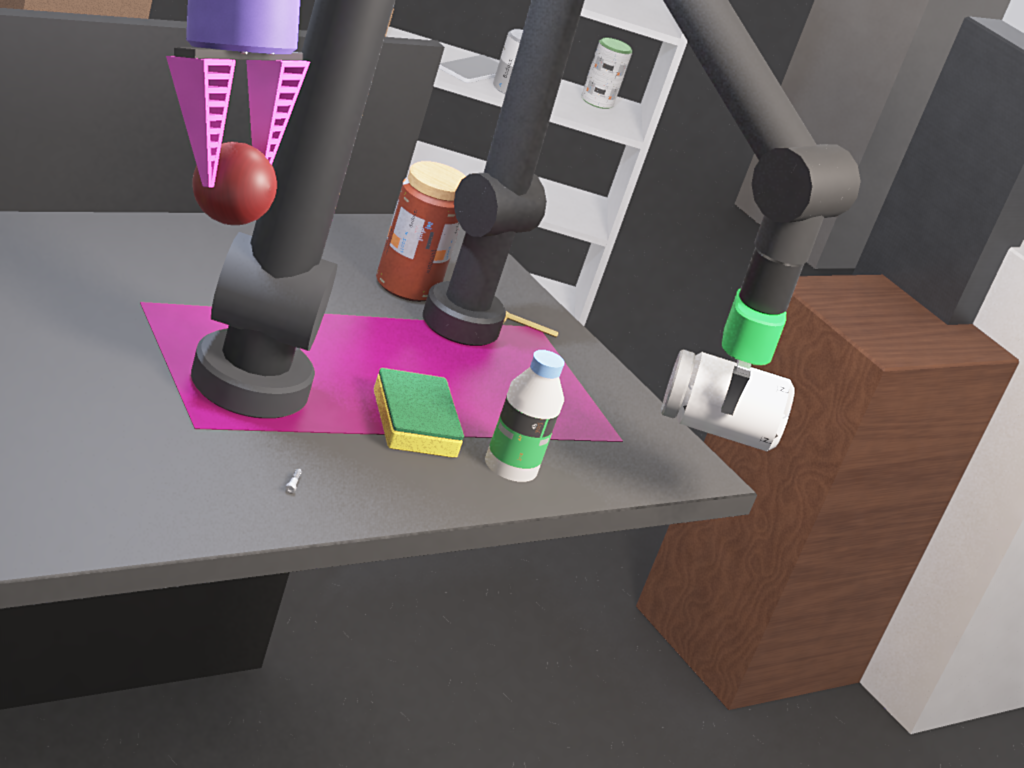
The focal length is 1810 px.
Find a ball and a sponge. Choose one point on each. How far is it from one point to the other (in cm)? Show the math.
Ball: pixel (237, 186), depth ≈ 121.5 cm
Sponge: pixel (418, 413), depth ≈ 176.2 cm
Difference across the image ≈ 18.6 cm
Depth difference = 176.2 − 121.5 = 54.7 cm
Straight-line distance = √(difference across the image² + depth difference²) = √(18.6² + 54.7²) = 57.8 cm
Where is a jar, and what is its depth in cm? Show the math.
Location: (707, 395)
Opposite edges: (669, 381), (786, 418)
Size in pixels = √((786 − 669)² + (418 − 381)²) = 123 px
Actual size ≈ 11.5 cm
Distance from the camera = focal length × actual size ÷ size in pixels = 1810 × 11.5 ÷ 123 = 169.2 cm
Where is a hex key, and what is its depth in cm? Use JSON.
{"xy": [531, 325], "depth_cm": 205.0}
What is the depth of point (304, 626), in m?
2.926
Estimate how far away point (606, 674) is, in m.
3.057
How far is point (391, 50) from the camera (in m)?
2.280
